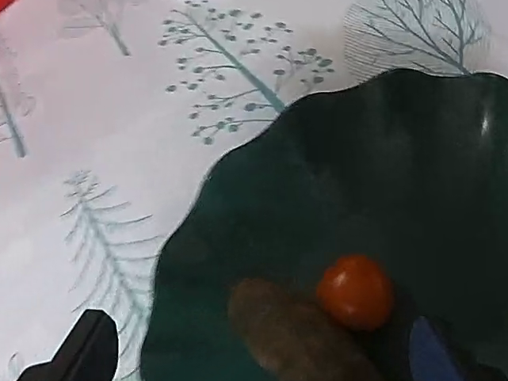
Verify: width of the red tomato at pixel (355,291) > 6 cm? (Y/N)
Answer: N
